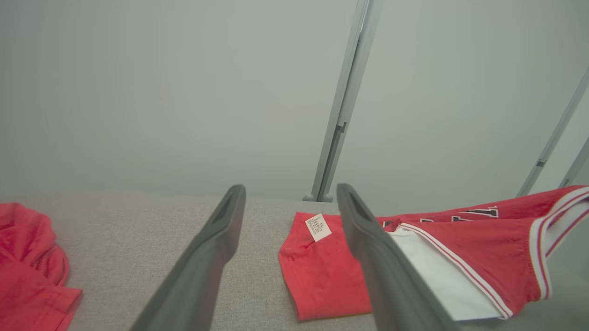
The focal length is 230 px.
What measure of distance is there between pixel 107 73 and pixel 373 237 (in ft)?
2.17

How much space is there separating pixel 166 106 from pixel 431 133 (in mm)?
824

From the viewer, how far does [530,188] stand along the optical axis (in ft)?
3.16

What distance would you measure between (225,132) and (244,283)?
0.45m

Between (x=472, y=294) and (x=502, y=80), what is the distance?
83.7 centimetres

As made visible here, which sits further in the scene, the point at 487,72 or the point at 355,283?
the point at 487,72

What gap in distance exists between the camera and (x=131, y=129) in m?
0.56

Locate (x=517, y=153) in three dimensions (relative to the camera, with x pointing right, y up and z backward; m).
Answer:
(0.898, 0.046, -0.907)

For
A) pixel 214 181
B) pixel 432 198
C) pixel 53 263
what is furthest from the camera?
pixel 432 198

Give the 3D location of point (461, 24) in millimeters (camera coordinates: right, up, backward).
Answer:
(508, 428, -673)

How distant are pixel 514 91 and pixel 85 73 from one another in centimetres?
129.1

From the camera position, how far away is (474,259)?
29.6cm

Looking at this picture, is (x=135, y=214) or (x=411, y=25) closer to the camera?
(x=135, y=214)

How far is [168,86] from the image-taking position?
0.55 m

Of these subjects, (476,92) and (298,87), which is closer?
(298,87)

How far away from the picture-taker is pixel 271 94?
62.1 centimetres

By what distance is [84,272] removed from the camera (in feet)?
0.76

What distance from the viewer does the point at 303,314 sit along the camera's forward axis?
9.03 inches

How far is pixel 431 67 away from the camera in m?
0.71

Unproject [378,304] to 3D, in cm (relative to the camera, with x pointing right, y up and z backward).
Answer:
(2.4, -3.9, -6.6)

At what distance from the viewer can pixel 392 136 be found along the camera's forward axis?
0.78 meters

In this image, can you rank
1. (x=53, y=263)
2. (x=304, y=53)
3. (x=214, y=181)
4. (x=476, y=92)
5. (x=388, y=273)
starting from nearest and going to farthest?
(x=388, y=273) < (x=53, y=263) < (x=304, y=53) < (x=214, y=181) < (x=476, y=92)

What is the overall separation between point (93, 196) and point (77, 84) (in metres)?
0.31
